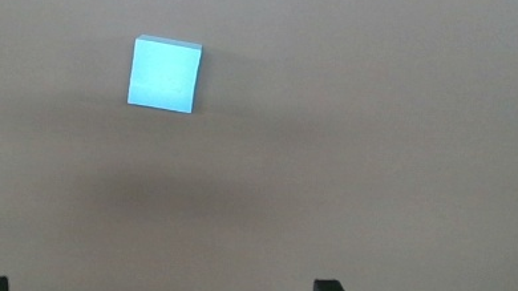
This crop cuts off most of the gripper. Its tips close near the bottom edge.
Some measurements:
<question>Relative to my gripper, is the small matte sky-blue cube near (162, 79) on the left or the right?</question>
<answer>left</answer>
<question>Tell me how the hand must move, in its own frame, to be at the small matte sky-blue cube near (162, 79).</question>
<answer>left: 2.0 cm; up: 4.9 cm; forward: 31.3 cm</answer>
